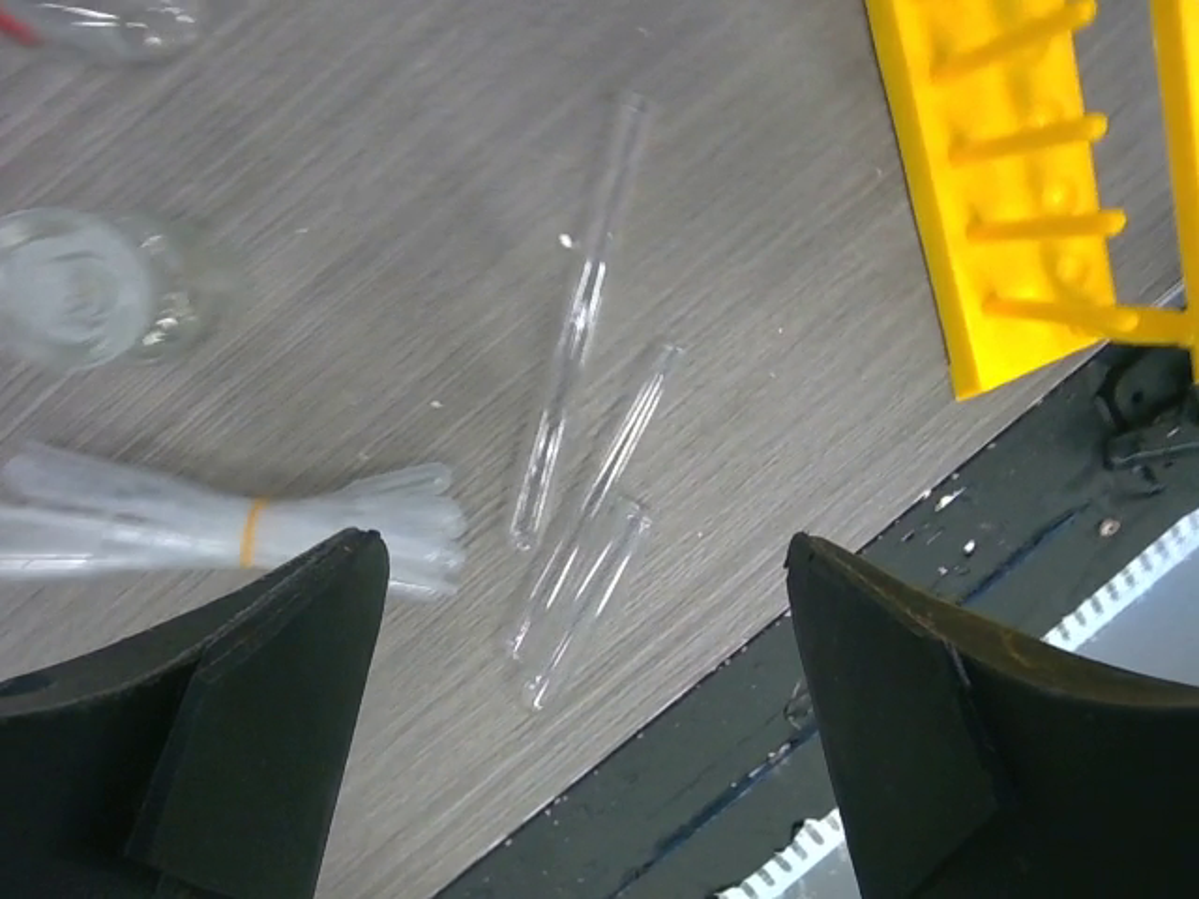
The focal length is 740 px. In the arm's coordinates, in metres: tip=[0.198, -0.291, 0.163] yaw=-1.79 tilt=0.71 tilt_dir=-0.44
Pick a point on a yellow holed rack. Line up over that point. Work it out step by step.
Yellow holed rack: pixel (993, 263)
Going straight down, the gripper lands at: (516, 430)
Offset right in the picture ≈ 0.198 m
Offset up in the picture ≈ 0.069 m
Picture right, in the arm's axes = (cos(yaw), sin(yaw)) = (cos(-1.79), sin(-1.79)) = (-0.217, -0.976)
Picture up, in the arm's axes = (-sin(yaw), cos(yaw)) = (0.976, -0.217)
Move = offset right × picture right + offset up × picture up = 0.198 × (-0.217, -0.976) + 0.069 × (0.976, -0.217) = (0.024, -0.208) m
Target = tip + move = (0.198, -0.291) + (0.024, -0.208) = (0.222, -0.499) m
Distance to move = √(0.024² + (-0.208)²) = 0.209 m
Already lined up (within 0.02 m)? 0.209 ≥ 0.02, so no
